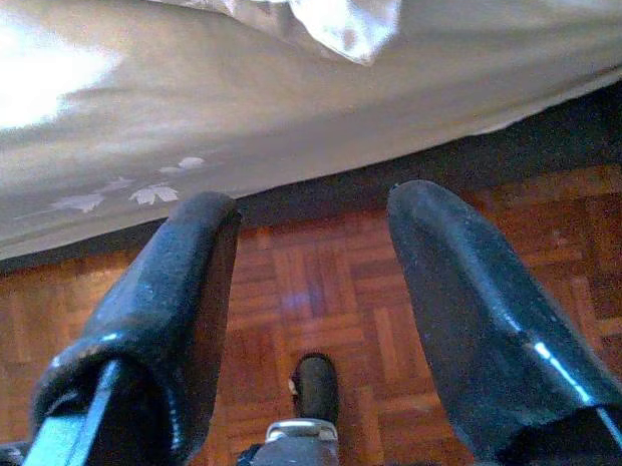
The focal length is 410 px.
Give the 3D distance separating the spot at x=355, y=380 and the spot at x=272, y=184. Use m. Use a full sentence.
The distance separating the spot at x=355, y=380 and the spot at x=272, y=184 is roughly 0.427 m.
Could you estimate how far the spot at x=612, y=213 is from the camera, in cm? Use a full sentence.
Measured from the camera, the spot at x=612, y=213 is 68.6 cm away.
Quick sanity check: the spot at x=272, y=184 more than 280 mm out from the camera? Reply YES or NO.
YES.
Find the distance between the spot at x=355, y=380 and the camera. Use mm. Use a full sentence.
The spot at x=355, y=380 has a depth from the camera of 688 mm.
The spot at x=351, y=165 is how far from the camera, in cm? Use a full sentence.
The camera sees the spot at x=351, y=165 at a depth of 39.7 cm.
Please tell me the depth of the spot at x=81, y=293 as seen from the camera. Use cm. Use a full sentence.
The camera is separated from the spot at x=81, y=293 by 72.2 cm.
